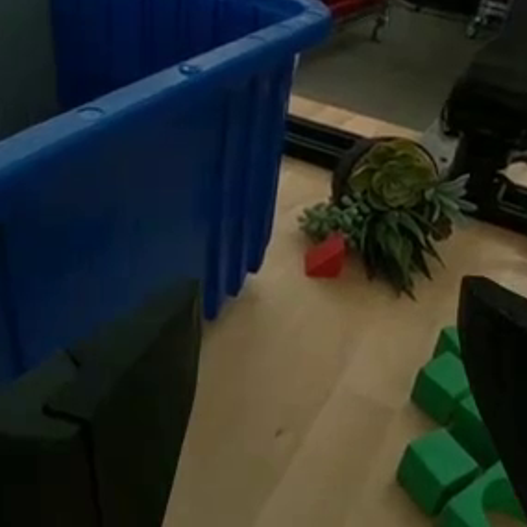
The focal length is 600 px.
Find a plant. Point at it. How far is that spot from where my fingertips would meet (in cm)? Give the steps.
Where the fingertips would meet: pixel (337, 306), depth ≈ 11.0 cm
Plant: pixel (394, 213), depth ≈ 51.9 cm
Ahead = object depth - fingertip depth = 51.9 - 11.0 = 40.9 cm
Right of the fingertips ≈ 8.8 cm
Down from the fingertips ≈ -0.9 cm
Total distance = √(ahead² + right² + down²) = √(40.9² + 8.8² + (-0.9)²) = 41.8 cm
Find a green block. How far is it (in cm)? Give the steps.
Position in the image: (439, 470)
Edges: (408, 492), (458, 445)
Size in pixels = √((458 - 408)² + (492 - 445)²) = 69 px
True size ≈ 3.9 cm
Distance = focal length × true size / size in pixels = 600 × 3.9 / 69 = 33.9 cm
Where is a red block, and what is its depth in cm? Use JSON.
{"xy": [328, 252], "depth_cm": 51.8}
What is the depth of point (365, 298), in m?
0.497
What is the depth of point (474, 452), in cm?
37.1
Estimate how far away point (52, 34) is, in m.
0.491
